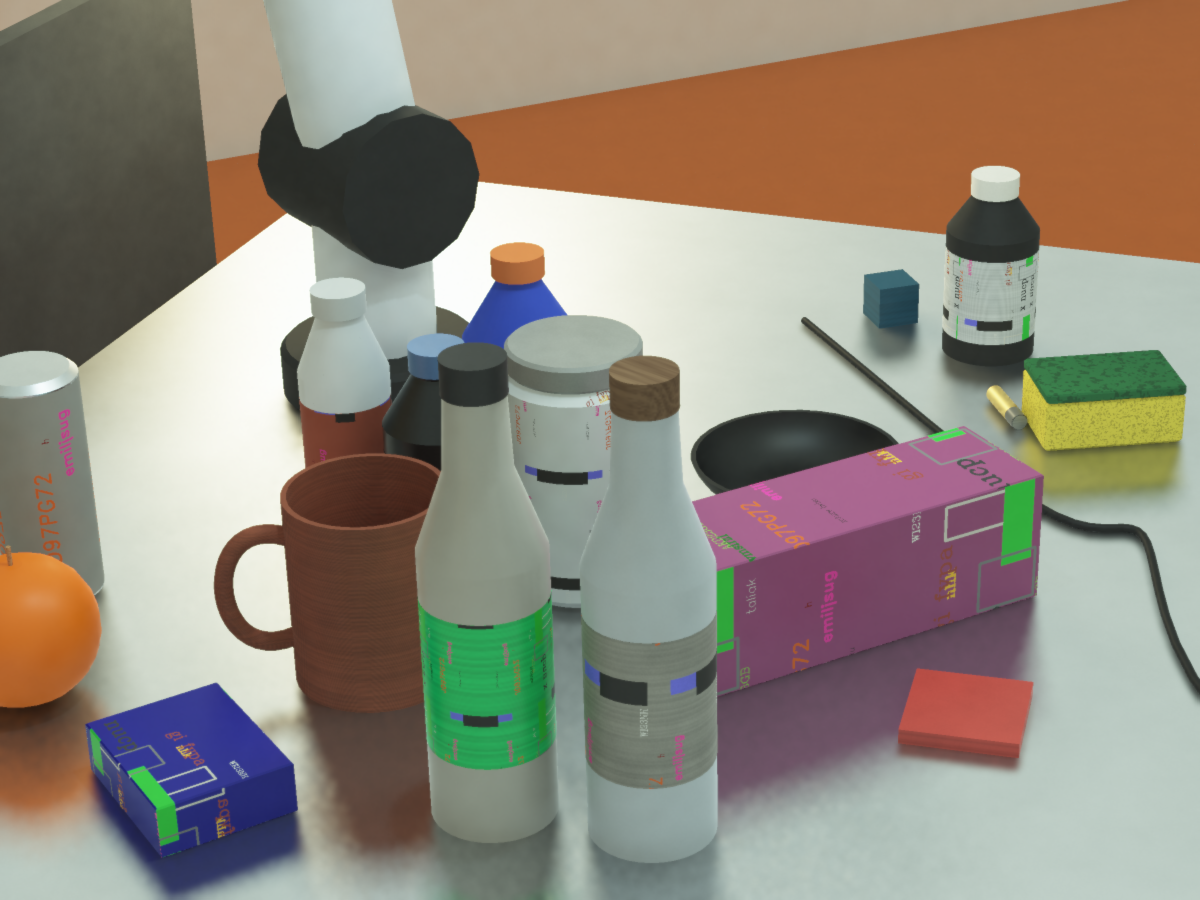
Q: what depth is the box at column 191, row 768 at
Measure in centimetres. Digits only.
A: 117
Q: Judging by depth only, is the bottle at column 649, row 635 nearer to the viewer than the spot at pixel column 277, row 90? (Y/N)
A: Y
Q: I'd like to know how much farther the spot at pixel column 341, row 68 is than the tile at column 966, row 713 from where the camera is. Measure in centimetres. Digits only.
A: 24
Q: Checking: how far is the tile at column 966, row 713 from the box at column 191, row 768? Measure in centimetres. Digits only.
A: 37
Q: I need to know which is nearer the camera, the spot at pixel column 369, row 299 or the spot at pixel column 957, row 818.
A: spot at pixel column 957, row 818
